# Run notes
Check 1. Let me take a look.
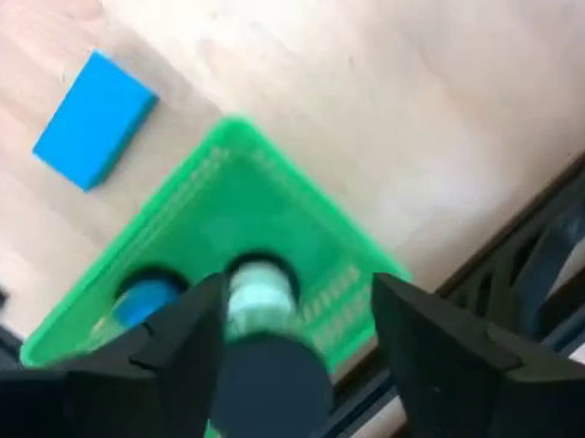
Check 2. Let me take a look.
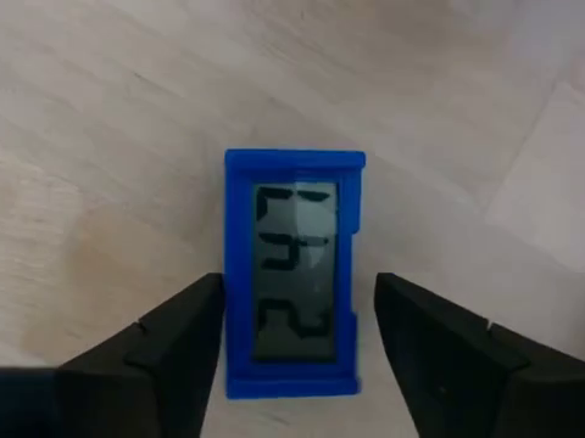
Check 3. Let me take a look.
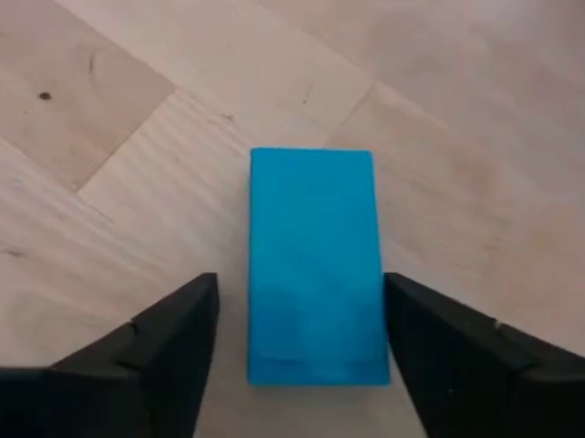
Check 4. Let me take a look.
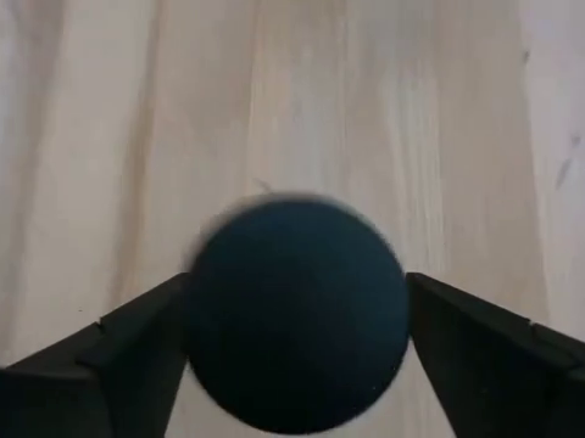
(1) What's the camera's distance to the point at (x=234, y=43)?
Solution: 8.2 in.
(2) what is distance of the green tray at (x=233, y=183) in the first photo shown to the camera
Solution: 8.8 in.
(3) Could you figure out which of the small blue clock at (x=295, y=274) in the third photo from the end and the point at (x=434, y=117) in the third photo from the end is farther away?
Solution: The point at (x=434, y=117) in the third photo from the end.
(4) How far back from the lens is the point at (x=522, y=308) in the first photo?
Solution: 8.5 in.
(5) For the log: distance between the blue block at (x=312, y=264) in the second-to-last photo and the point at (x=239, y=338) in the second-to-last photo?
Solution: 1.4 in.
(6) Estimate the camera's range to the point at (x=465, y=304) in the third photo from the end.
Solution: 5.1 in.
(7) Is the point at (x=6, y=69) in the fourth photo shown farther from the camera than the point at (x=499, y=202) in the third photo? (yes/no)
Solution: Yes.
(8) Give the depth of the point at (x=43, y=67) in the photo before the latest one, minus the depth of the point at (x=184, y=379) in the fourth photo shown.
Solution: -1.6 in.
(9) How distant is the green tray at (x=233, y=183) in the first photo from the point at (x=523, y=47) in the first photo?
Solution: 6.9 in.
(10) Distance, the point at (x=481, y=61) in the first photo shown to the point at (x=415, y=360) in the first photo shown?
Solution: 7.8 in.
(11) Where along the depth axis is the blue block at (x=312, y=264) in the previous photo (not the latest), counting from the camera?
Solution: 3.8 in.
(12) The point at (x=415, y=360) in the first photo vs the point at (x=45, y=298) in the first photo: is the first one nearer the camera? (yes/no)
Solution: Yes.
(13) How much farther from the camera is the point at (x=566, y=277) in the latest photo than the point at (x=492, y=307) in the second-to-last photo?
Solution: 2.8 in.
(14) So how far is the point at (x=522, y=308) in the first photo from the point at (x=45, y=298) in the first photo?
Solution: 10.7 in.
